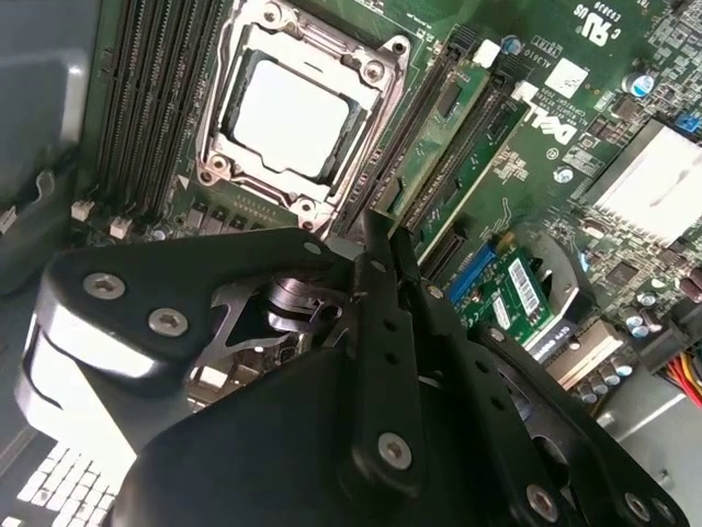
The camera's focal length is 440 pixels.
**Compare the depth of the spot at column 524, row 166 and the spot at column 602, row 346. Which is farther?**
The spot at column 602, row 346.

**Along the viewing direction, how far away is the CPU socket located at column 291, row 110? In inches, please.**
7.4 inches.

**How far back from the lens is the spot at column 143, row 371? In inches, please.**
2.7 inches.

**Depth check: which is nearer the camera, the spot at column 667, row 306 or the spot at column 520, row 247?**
The spot at column 520, row 247.

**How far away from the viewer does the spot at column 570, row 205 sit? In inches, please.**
8.1 inches.

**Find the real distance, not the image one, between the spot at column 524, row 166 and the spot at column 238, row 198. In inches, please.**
5.5 inches.

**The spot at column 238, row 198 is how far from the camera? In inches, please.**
8.7 inches.

